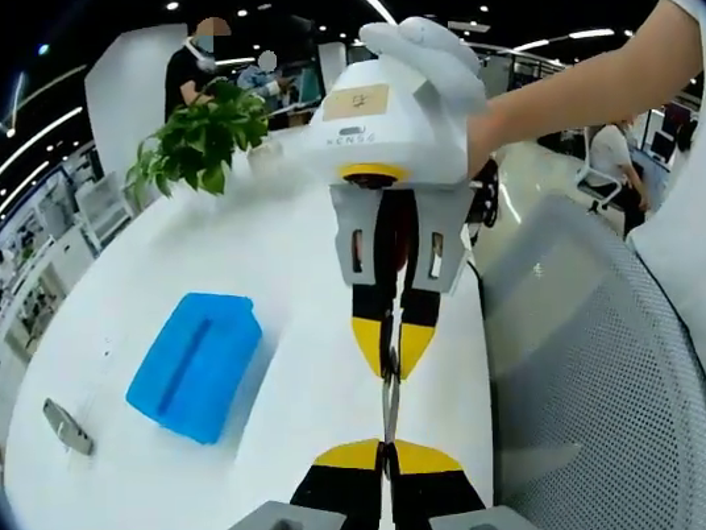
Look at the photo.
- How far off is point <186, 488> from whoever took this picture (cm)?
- It's about 17.5cm away.
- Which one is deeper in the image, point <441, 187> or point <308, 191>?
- Point <308, 191>.
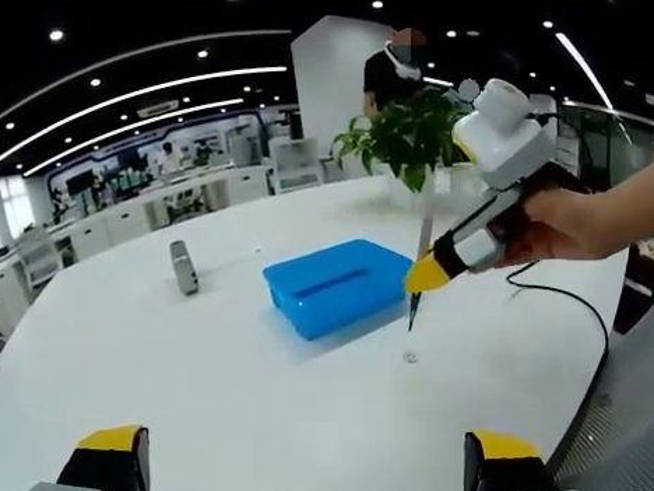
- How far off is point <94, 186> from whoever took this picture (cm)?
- It's about 396.8cm away.
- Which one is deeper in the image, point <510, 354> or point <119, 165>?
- Point <119, 165>.
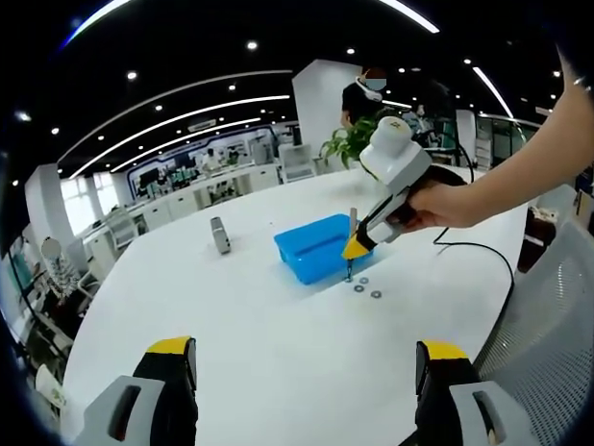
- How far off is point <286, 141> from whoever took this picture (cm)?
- It's about 519.5cm away.
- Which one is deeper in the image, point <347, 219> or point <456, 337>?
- Point <347, 219>.
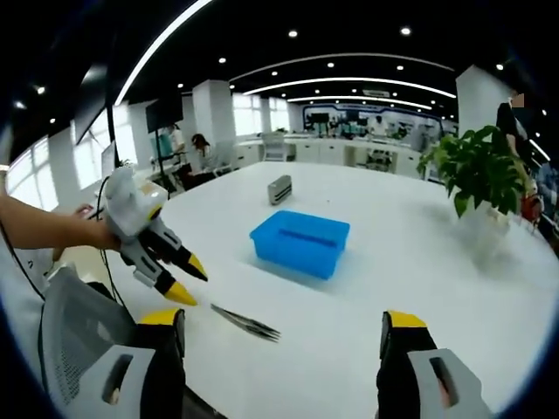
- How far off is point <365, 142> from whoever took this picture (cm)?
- It's about 266.8cm away.
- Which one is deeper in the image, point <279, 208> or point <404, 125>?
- Point <404, 125>.
